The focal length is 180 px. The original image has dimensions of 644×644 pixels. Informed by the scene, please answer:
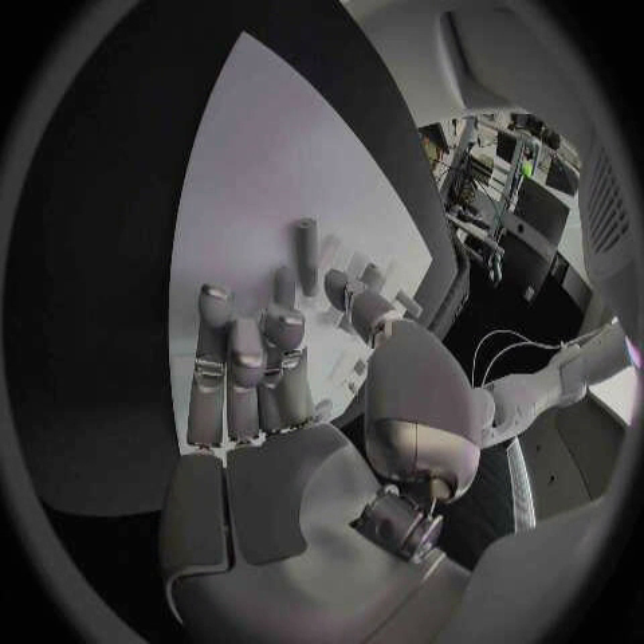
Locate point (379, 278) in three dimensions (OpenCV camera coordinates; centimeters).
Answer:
(5.7, -3.1, 15.9)

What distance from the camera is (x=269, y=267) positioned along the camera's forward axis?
0.12m

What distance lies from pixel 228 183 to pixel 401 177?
0.552 ft

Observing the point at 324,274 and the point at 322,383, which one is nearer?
the point at 324,274

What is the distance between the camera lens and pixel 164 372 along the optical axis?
0.11m

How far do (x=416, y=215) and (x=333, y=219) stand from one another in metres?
0.15

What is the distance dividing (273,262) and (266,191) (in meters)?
0.04

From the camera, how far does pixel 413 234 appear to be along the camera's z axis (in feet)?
0.71

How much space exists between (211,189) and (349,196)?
3.99 inches

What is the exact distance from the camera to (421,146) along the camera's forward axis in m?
0.15

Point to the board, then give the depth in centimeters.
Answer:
(255, 163), 8.4 centimeters

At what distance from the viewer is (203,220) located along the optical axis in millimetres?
83

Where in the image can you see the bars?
[305, 251]

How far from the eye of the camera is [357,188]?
0.429ft

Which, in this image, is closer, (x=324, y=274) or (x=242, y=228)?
(x=242, y=228)

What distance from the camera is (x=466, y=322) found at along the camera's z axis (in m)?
2.46

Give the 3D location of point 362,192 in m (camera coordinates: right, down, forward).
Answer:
(0.039, -0.087, 0.136)

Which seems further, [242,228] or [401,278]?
[401,278]

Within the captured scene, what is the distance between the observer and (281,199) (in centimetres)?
10.4
